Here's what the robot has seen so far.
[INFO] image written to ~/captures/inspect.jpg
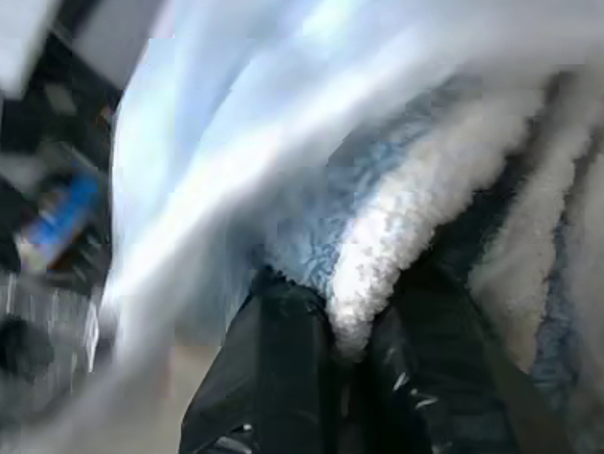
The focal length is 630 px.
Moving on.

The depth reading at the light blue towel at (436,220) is 2.8 inches.
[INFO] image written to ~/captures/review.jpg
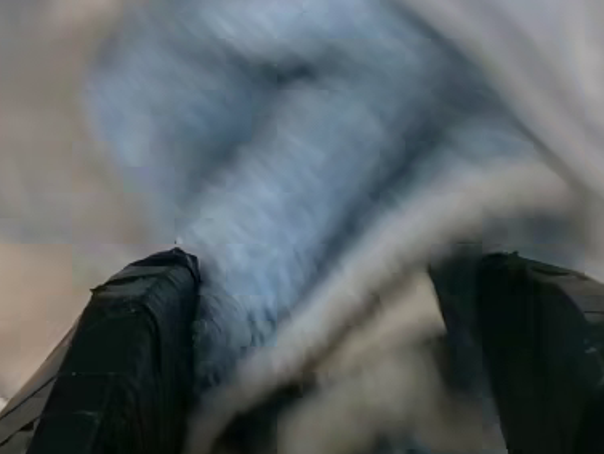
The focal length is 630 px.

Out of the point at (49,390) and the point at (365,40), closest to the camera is the point at (49,390).
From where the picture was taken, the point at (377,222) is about 3.2 inches away.
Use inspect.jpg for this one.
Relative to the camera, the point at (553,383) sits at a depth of 3.2 inches.
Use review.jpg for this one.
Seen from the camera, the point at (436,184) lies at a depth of 3.2 inches.
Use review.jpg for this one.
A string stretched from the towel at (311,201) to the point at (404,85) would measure 0.8 inches.
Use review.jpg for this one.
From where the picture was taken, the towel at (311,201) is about 3.3 inches away.
